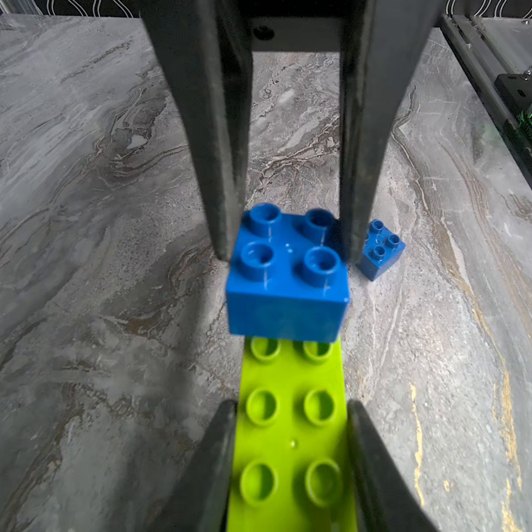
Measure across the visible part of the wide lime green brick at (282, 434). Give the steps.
Actual size ≈ 3.0 cm
Edge pixels: (235, 434), (346, 434)
Size in pixels = 346 − 235 = 111 px
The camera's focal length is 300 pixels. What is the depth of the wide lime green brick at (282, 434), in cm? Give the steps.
Depth = focal length × actual size ÷ size in pixels = 300 × 3.0 ÷ 111 = 8.1 cm
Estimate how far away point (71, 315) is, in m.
0.21
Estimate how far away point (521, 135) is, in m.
0.34
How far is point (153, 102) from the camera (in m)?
0.36
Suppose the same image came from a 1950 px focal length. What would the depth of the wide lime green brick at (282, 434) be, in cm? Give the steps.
Depth = focal length × actual size ÷ size in pixels = 1950 × 3.0 ÷ 111 = 52.7 cm
